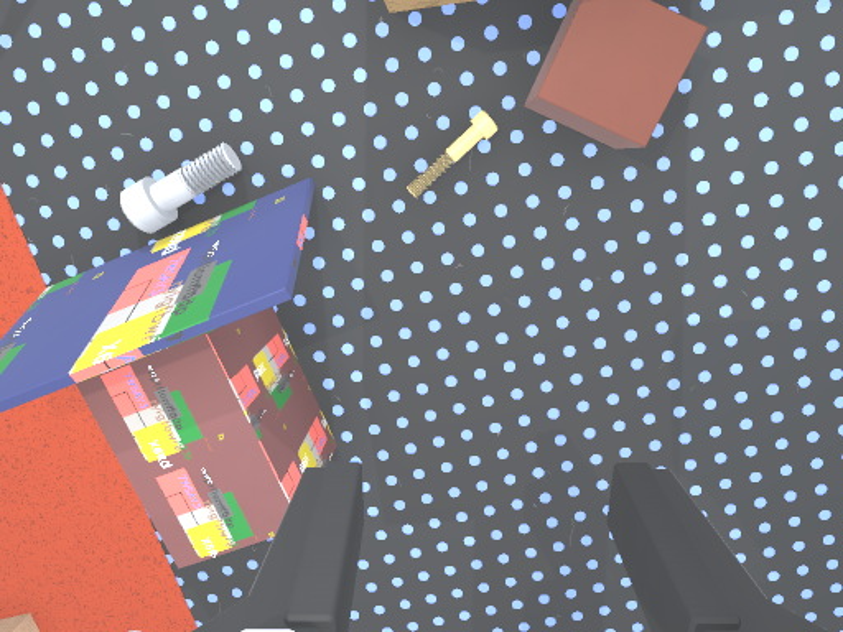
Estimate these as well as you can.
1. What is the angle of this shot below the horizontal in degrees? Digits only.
75
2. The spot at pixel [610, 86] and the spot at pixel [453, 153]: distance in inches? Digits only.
3.2
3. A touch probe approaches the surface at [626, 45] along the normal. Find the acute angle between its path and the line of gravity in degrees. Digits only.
0
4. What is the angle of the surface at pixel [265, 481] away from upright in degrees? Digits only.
90
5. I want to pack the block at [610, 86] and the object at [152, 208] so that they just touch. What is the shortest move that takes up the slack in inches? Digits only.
5.7
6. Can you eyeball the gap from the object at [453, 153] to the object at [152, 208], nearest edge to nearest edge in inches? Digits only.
3.3
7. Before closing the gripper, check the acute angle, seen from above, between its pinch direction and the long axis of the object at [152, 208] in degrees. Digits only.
28
